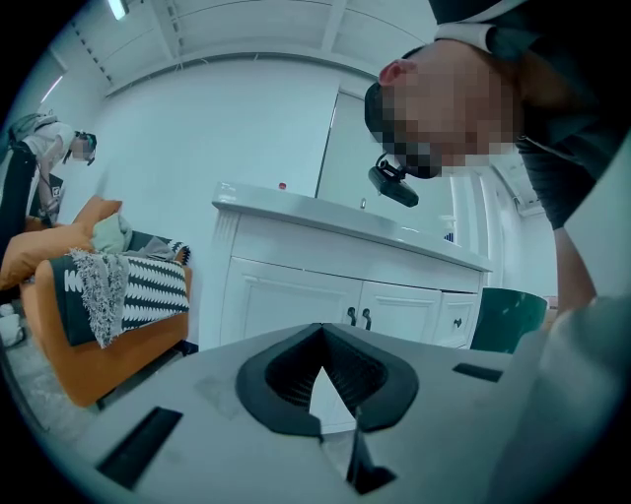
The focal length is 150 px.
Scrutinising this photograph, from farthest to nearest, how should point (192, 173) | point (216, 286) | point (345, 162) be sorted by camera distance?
point (345, 162) > point (192, 173) > point (216, 286)

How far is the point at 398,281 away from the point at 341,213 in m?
0.227

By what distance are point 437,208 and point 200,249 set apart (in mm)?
1915

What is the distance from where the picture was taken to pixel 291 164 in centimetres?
77.5

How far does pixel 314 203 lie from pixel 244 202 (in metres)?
0.130

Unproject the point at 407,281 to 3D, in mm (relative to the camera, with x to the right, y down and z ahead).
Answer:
(232, 75, 355)

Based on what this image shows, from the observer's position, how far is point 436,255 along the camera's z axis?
14.14 inches

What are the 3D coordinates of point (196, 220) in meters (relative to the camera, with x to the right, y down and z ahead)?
(-0.646, -0.167, 0.646)

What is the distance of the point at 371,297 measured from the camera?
0.331 meters

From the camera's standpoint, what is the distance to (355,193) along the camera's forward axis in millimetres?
1039

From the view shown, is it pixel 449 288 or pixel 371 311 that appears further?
pixel 449 288

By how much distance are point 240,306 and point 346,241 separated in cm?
26.1

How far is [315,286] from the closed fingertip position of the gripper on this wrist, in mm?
197

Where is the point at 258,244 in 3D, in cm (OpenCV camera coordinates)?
(-12.0, -1.6, 28.2)

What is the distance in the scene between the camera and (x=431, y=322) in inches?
14.64

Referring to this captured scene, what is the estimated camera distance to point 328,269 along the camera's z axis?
312 millimetres

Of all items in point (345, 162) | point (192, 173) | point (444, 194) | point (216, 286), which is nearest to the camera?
point (216, 286)

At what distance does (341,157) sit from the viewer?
104.0 cm

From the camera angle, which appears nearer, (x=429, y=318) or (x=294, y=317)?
(x=294, y=317)

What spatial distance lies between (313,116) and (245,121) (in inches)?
18.33

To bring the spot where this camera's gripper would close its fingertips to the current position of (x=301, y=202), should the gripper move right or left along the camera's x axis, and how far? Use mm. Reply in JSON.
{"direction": "left", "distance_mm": 42}

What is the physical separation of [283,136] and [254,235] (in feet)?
2.819

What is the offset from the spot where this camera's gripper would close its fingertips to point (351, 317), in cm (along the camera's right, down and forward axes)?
(6.4, 9.3, 20.5)

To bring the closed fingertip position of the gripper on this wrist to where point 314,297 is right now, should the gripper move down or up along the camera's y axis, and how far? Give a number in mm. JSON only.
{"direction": "down", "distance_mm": 42}

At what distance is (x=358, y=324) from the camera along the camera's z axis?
319 millimetres

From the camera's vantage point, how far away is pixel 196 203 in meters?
0.650

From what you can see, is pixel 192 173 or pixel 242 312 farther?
pixel 192 173
